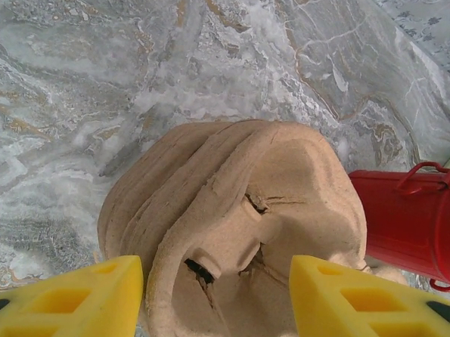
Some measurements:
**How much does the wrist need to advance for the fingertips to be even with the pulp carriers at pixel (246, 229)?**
0.056 m

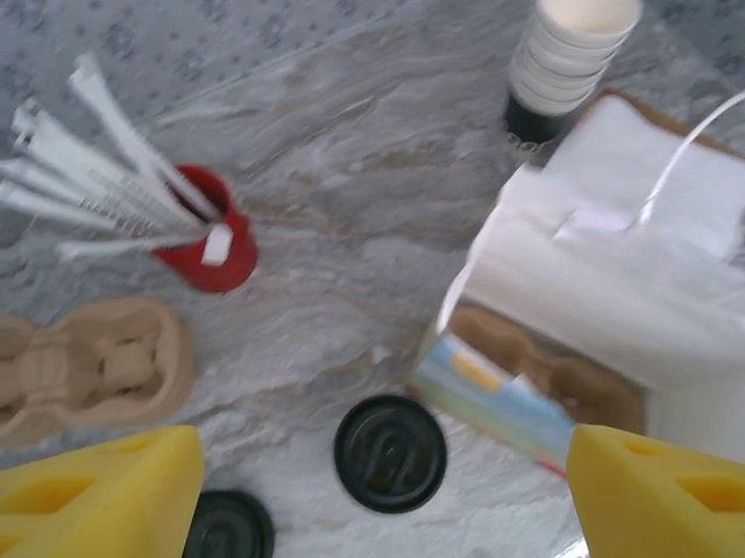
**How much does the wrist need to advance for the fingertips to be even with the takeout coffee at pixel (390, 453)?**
0.186 m

